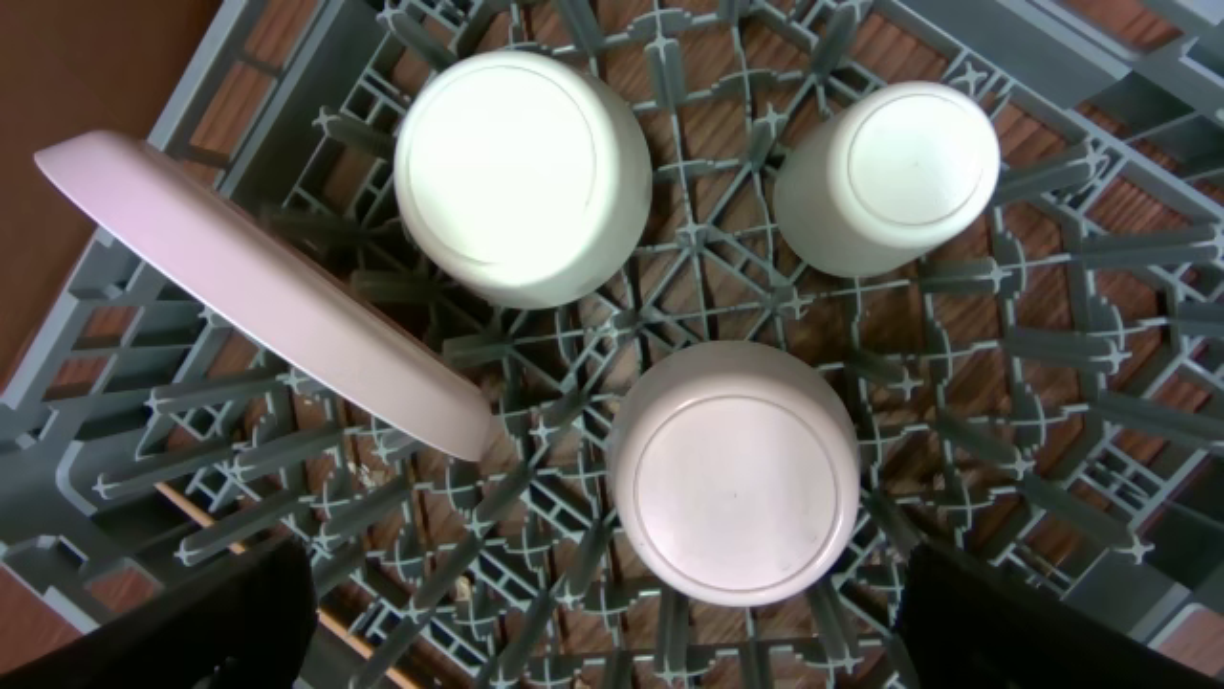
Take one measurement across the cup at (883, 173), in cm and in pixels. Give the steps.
Physical size ≈ 5.7 cm
Endpoints: (846, 111), (928, 249)
Apparent size = sqrt((928 - 846)^2 + (249 - 111)^2) = 161 px
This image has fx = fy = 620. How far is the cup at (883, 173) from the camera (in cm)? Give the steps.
Depth = focal length * physical size / apparent size = 620 * 5.7 / 161 = 22.0 cm
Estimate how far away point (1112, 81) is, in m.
0.280
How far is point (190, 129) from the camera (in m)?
0.282
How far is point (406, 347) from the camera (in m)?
0.199
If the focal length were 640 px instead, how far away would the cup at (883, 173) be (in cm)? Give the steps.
Depth = focal length * physical size / apparent size = 640 * 5.7 / 161 = 22.7 cm
